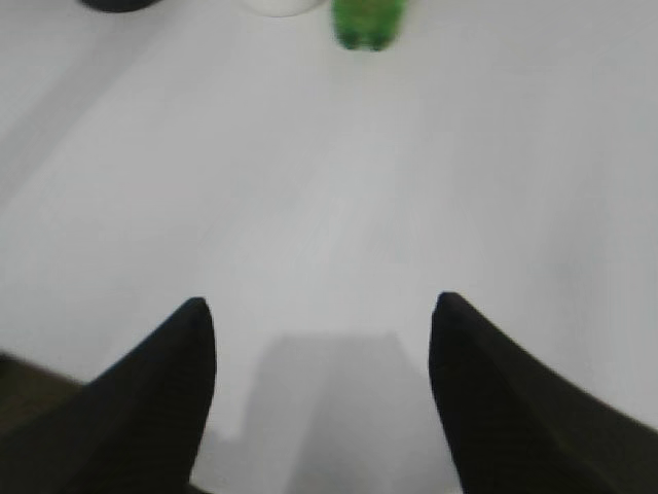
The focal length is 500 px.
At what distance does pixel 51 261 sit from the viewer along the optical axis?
285mm

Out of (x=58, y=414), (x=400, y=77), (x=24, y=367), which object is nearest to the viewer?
(x=58, y=414)

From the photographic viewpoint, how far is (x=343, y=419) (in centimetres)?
23.7

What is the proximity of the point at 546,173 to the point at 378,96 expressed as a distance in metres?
0.12

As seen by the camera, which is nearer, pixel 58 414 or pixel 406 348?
pixel 58 414

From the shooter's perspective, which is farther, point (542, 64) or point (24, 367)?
point (542, 64)

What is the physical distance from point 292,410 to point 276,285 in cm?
6.6

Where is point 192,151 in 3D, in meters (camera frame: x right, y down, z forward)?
(-0.090, -0.050, 0.330)

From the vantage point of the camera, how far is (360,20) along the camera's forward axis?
1.215 feet

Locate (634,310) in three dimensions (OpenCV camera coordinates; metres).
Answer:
(0.159, 0.043, 0.267)

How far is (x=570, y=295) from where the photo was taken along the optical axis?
271 millimetres

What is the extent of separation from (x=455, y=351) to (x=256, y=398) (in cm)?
16.0

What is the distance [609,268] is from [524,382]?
0.761 ft

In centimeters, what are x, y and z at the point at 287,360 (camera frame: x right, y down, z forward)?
(-2.2, 6.6, 25.2)

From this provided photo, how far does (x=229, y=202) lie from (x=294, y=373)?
0.11 m

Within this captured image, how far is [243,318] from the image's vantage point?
265mm

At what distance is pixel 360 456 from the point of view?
22.8 centimetres

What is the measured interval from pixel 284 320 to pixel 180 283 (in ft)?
0.20

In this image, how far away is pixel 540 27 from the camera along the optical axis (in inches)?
15.75

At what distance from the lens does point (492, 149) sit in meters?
0.33

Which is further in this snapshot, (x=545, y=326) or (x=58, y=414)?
(x=545, y=326)

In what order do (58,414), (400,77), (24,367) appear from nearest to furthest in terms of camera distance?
(58,414), (24,367), (400,77)

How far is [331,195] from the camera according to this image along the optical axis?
12.18 inches
